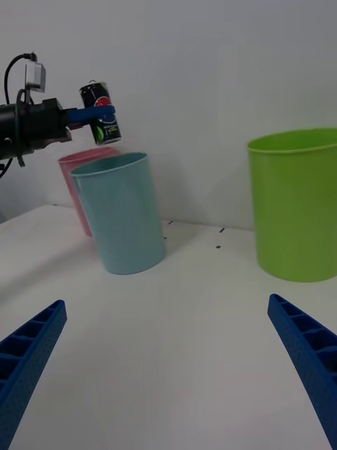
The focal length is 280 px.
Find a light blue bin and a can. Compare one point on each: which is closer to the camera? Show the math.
Light blue bin: at (121, 214), depth ~ 51.5 cm
Can: at (102, 121), depth ~ 45.0 cm
Comparison: 45.0 < 51.5
Closer to the camera: can
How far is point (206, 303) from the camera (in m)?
0.453
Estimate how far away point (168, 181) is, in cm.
70.2
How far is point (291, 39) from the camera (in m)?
0.405
